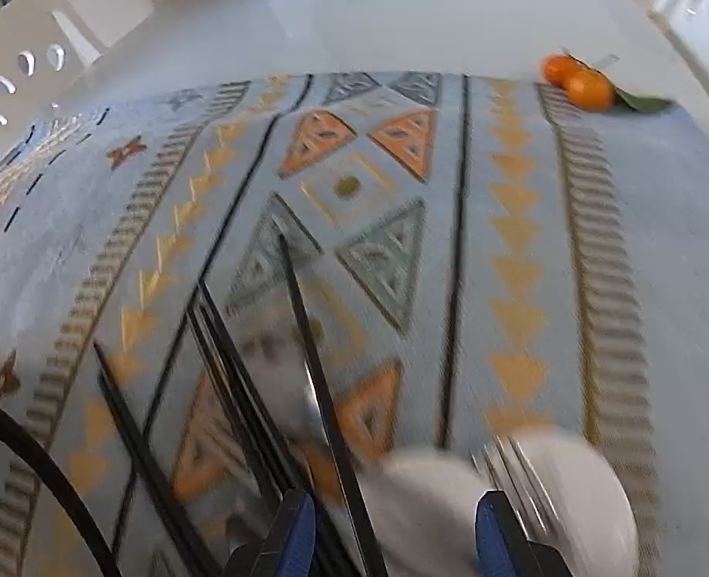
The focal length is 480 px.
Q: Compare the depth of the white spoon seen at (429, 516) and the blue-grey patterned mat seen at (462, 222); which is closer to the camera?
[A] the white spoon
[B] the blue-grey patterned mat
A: A
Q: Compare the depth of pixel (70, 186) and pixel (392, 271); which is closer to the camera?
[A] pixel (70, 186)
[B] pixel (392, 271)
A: B
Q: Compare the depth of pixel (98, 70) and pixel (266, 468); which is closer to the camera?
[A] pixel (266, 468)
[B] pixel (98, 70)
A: A
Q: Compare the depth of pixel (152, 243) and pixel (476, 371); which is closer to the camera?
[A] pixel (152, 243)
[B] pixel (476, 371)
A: B
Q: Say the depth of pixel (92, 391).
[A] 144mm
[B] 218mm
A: B
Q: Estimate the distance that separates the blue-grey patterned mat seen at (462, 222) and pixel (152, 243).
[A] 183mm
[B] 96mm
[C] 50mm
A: A
